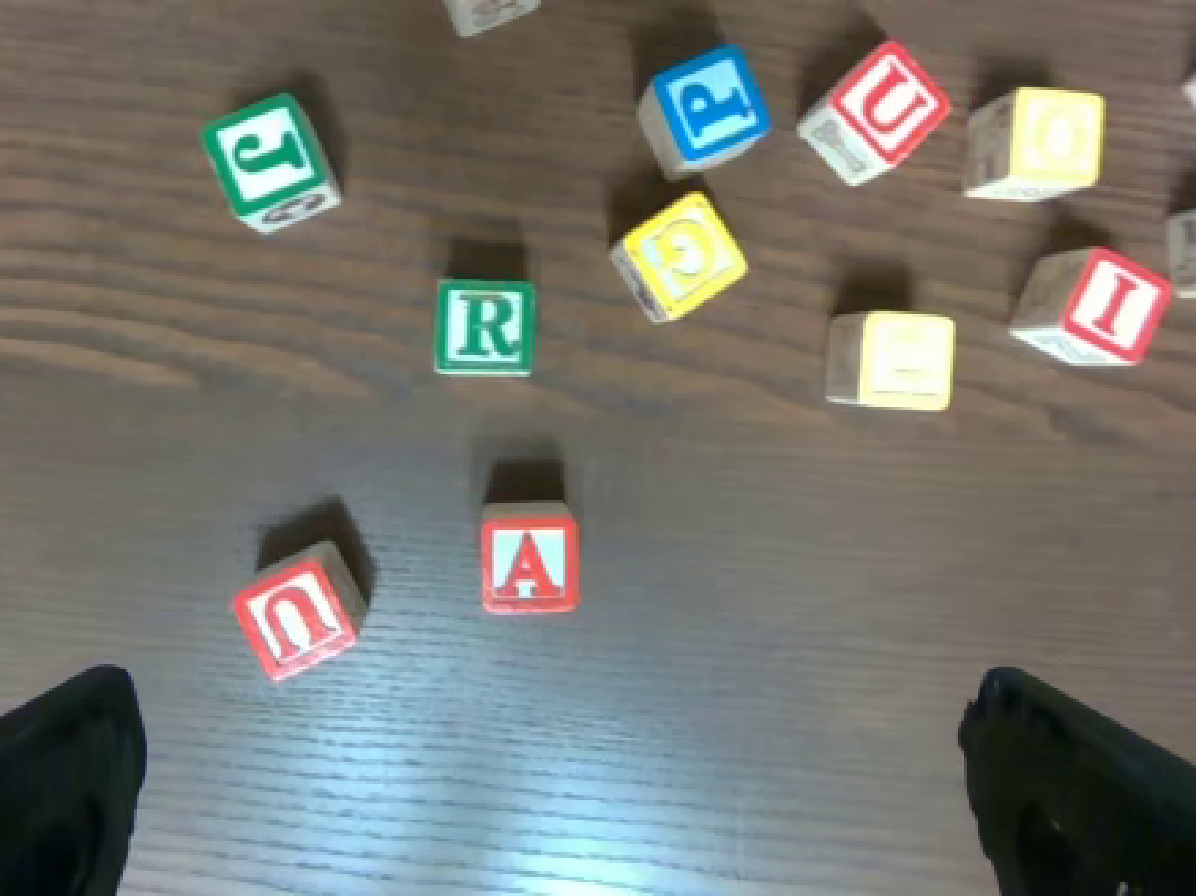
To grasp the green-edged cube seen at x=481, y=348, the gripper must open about 30 mm.
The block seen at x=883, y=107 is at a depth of 280 mm.
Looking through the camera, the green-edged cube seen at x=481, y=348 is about 274 mm away.
